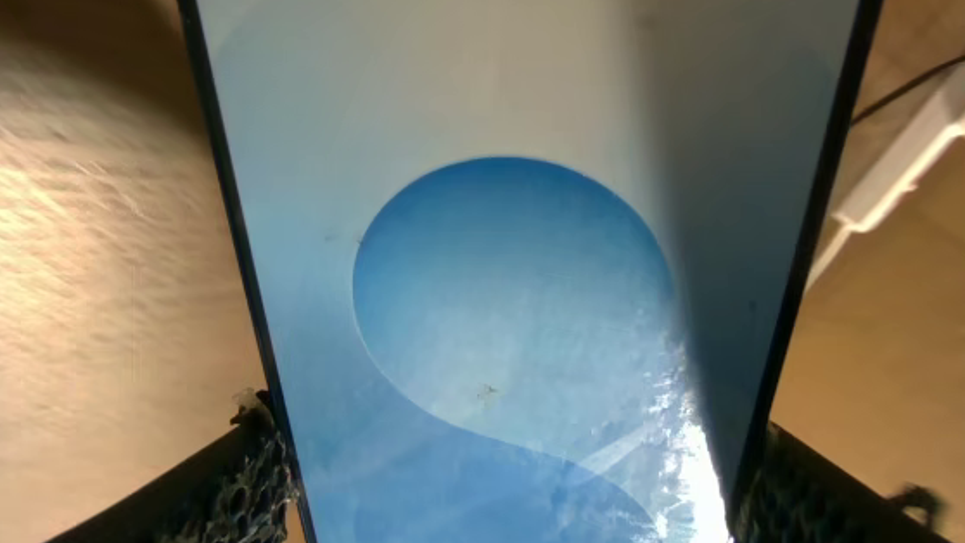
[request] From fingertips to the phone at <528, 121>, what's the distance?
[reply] That's about 5.6 cm.
